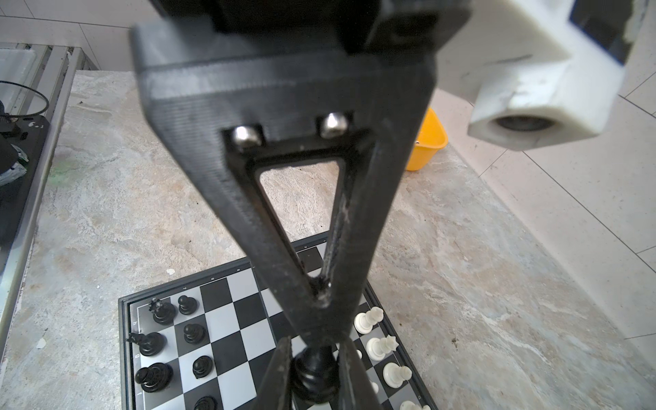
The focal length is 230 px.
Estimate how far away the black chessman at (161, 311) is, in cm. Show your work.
Real size ≈ 2.6 cm
Opposite edges: (149, 307), (174, 317)
Size in pixels = √((174 − 149)² + (317 − 307)²) = 27 px
Depth = focal length × real size ÷ size in pixels = 230 × 2.6 ÷ 27 = 22.1 cm
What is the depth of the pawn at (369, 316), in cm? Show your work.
Real size ≈ 3.3 cm
Opposite edges: (356, 330), (379, 307)
Size in pixels = √((379 − 356)² + (330 − 307)²) = 33 px
Depth = focal length × real size ÷ size in pixels = 230 × 3.3 ÷ 33 = 23.0 cm
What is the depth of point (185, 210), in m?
0.31
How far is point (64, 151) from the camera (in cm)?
32.3
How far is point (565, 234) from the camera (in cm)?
40.8
